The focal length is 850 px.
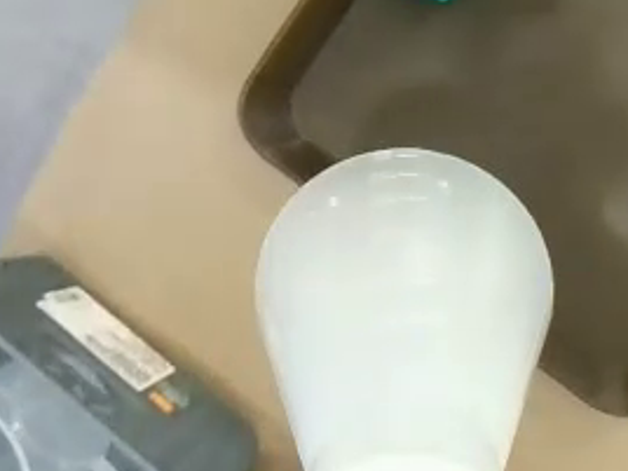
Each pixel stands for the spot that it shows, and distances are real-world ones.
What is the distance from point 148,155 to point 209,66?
66 mm

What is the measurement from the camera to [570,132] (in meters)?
0.449

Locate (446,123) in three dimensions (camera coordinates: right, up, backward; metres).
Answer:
(0.072, 0.063, -0.465)

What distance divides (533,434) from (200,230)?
0.762ft

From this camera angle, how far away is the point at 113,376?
459 mm

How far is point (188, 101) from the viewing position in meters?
0.503

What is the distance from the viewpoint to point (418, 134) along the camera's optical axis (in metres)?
0.469

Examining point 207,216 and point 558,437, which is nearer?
point 558,437

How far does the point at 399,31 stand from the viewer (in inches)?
18.30

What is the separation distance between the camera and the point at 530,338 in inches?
7.61

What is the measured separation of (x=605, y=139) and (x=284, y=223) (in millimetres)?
288

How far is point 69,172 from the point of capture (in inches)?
20.79

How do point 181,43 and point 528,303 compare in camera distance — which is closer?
point 528,303

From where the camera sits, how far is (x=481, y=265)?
7.47 inches

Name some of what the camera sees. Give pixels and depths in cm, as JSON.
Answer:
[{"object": "flask", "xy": [401, 315], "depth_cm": 16.7}]

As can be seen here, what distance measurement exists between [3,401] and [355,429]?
0.354 metres

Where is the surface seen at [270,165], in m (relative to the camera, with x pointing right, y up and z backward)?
(-0.024, 0.039, -0.467)

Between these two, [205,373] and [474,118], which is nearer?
[474,118]
